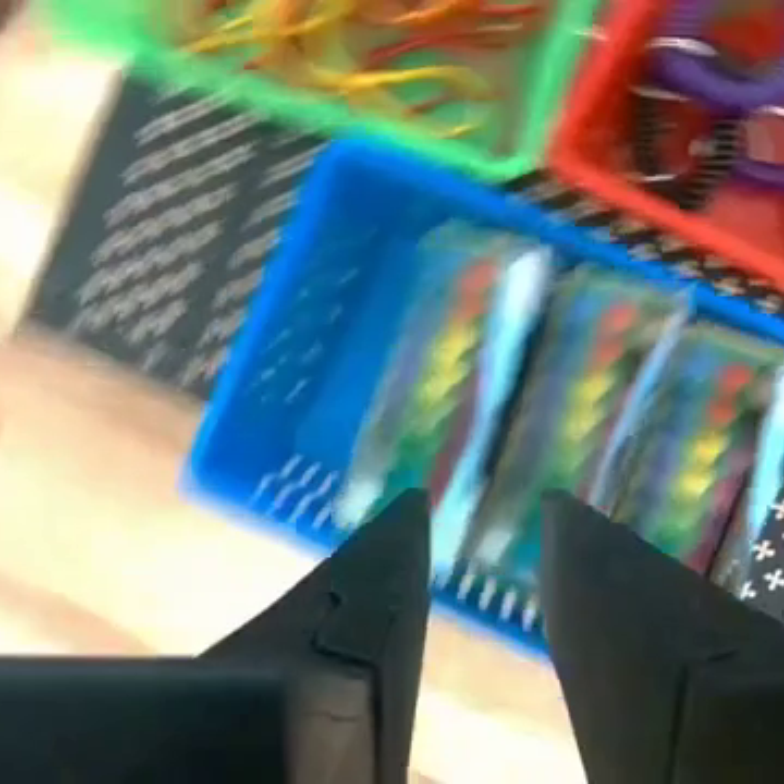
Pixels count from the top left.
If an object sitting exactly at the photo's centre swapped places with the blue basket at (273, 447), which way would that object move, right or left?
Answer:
left
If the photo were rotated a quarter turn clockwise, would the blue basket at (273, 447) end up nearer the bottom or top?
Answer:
top
